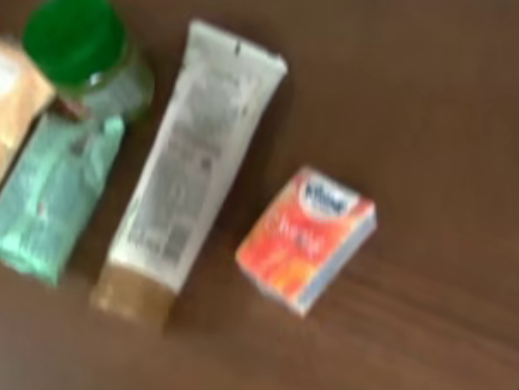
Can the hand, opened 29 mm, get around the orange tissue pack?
no
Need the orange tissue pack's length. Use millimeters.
78 mm
